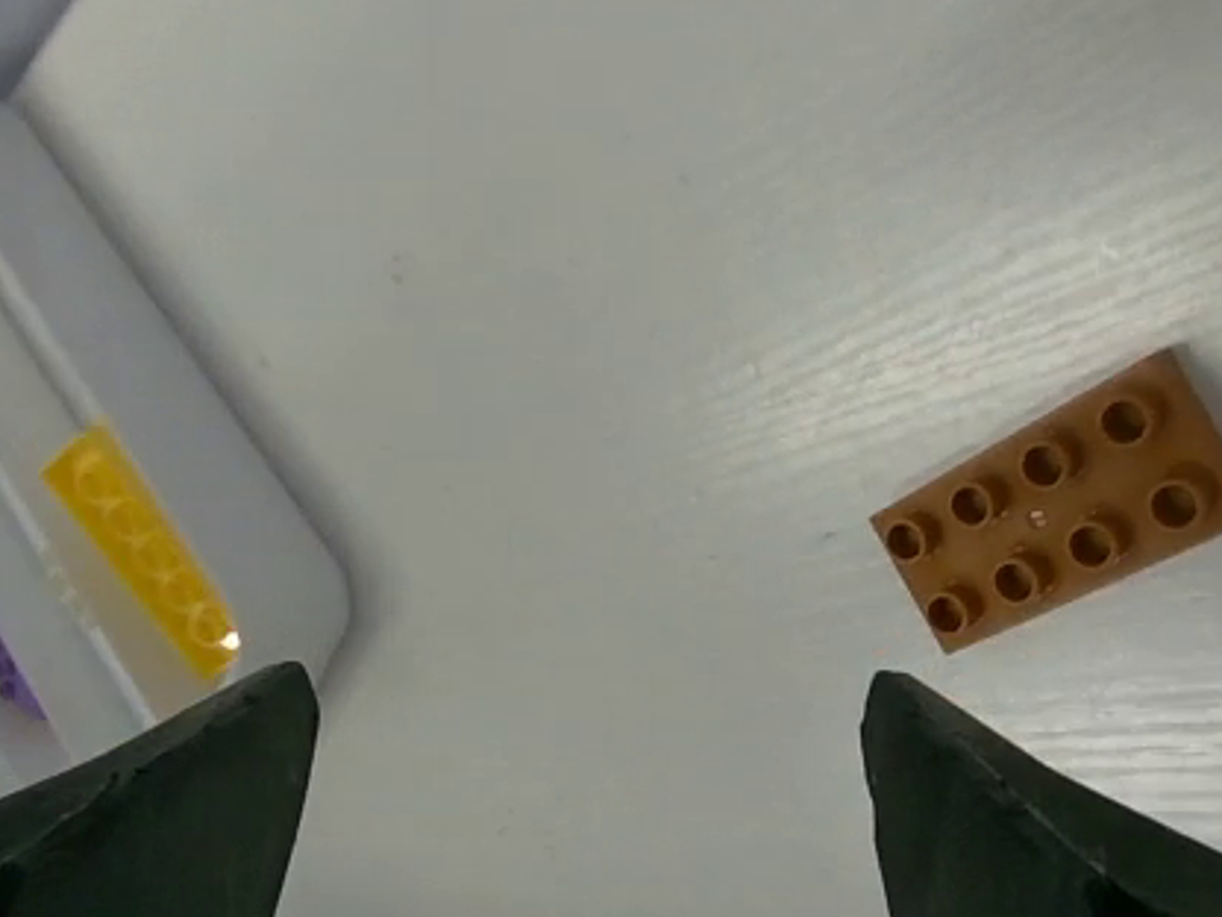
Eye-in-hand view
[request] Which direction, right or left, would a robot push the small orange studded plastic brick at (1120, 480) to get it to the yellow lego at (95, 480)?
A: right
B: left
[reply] B
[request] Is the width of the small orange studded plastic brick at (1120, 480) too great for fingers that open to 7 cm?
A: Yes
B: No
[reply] B
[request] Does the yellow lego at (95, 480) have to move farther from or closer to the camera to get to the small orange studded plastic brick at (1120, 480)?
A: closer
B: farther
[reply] A
